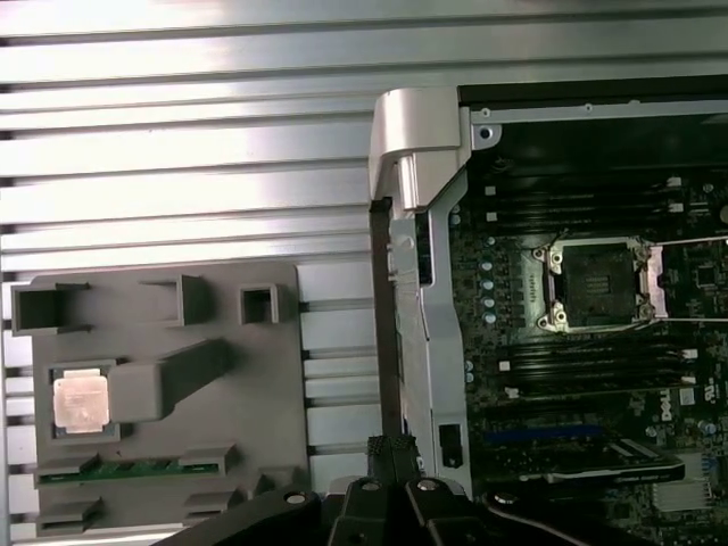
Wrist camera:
(1) What's the depth to point column 24, row 265?
Solution: 37.4 cm
(2) At which pixel can you see a green strip, and how far away, in cm? Write "None" for anything that's not in the picture.
Solution: column 124, row 465, 35.2 cm
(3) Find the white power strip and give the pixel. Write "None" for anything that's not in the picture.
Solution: None
(4) Find the distance between point column 510, row 215 and point column 646, row 365.
Solution: 16.3 cm
